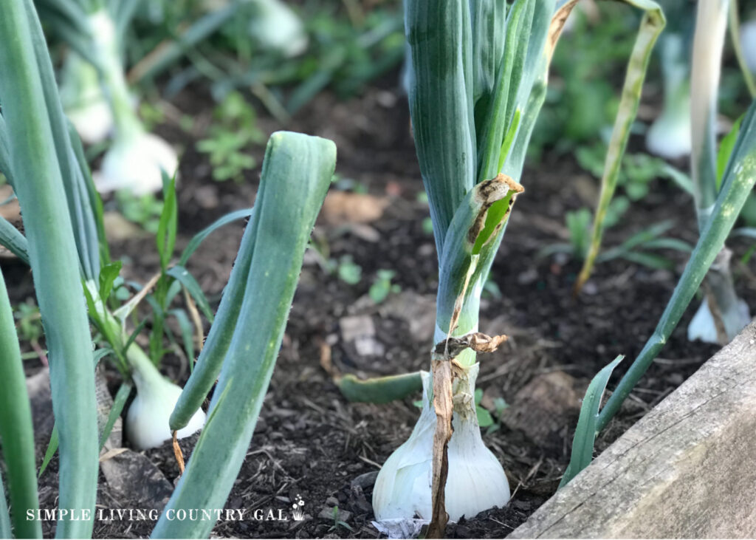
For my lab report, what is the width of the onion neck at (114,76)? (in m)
About 0.021 m

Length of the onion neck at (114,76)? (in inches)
About 4.7 in

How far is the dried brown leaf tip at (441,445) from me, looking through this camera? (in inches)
About 27.0 in

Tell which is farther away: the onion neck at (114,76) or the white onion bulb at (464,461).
The onion neck

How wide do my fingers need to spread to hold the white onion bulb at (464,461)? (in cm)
About 6.6 cm

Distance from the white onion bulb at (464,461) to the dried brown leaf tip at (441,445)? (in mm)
About 47 mm

